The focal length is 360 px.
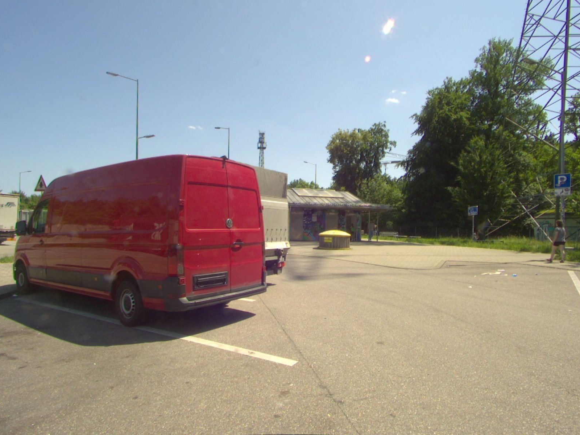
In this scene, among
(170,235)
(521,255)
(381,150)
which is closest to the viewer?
(170,235)

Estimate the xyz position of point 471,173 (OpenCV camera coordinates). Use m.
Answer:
(16.95, -3.99, 33.49)

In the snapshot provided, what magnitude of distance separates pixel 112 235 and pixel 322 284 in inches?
211

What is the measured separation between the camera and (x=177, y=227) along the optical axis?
4862 millimetres

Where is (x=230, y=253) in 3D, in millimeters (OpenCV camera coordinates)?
(-928, 543, 5485)

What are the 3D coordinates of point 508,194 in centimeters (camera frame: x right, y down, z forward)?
(1880, -188, 3071)

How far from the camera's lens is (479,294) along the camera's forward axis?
791cm

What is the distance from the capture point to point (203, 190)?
5212 millimetres

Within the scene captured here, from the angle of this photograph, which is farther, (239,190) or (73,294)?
(73,294)

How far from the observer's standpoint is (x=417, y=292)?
27.2ft

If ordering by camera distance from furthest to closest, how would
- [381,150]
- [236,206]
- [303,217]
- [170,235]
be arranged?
[381,150]
[303,217]
[236,206]
[170,235]

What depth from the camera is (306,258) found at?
55.2 feet

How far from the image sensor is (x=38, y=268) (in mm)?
7465

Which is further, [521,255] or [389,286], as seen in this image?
[521,255]

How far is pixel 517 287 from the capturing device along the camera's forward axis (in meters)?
8.79

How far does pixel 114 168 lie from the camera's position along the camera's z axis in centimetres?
603

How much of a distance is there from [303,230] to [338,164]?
136 ft

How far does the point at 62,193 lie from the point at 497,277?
11.7 metres

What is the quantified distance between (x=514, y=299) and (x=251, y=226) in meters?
5.71

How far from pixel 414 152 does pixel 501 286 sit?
153 feet

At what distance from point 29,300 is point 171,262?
15.6ft

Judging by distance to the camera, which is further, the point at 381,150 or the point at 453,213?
the point at 381,150

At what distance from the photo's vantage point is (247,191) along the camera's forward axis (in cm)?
591
